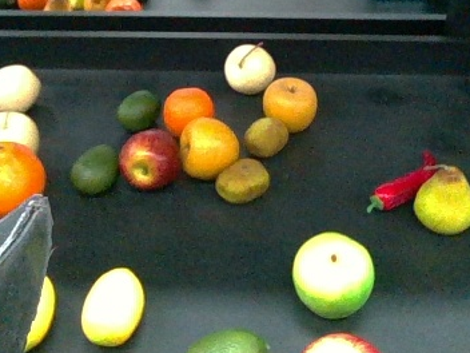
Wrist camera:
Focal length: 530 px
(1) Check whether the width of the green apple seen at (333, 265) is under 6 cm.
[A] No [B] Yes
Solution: [A]
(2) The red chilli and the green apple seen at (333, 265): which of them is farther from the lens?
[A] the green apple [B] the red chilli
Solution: [B]
